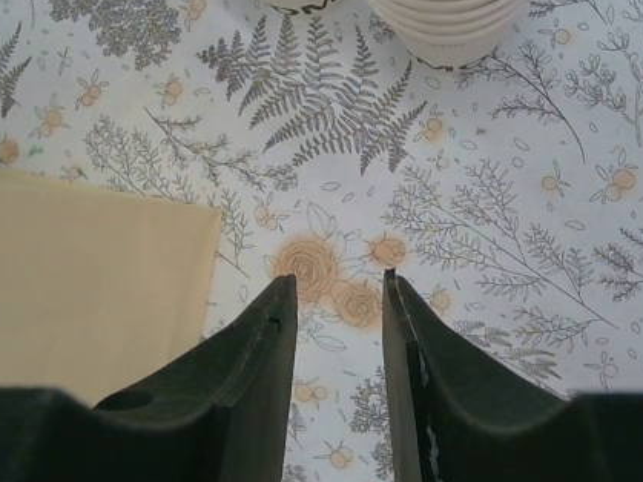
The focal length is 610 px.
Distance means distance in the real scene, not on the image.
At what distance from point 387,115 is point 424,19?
145 mm

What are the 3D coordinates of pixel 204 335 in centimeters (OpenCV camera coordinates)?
(-7.8, 6.3, 41.0)

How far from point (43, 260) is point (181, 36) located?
0.228 meters

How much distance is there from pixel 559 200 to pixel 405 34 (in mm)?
151

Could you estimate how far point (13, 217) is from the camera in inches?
8.42

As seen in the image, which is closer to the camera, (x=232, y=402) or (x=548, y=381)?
(x=232, y=402)

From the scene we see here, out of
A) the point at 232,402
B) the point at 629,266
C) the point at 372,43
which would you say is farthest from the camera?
the point at 372,43

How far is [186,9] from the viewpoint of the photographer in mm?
409

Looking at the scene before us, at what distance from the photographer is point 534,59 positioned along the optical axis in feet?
1.177

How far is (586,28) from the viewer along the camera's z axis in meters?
0.352

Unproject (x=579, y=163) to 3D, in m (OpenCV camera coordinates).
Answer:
(0.155, -0.047, 0.354)

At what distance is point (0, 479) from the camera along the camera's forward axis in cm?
3.2

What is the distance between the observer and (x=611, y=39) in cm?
34.9

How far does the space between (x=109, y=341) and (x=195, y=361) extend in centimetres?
22.8

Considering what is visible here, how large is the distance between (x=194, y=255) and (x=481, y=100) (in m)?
0.202

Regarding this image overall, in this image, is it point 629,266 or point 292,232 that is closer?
point 629,266

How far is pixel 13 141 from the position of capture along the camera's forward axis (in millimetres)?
440

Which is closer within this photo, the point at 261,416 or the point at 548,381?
the point at 261,416

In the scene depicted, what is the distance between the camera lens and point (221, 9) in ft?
1.323

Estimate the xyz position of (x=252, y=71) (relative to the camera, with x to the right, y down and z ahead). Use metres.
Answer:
(-0.046, -0.113, 0.399)

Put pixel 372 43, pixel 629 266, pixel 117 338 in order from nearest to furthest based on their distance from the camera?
pixel 117 338, pixel 629 266, pixel 372 43

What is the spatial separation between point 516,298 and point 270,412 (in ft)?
0.961

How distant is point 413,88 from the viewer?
0.376 meters
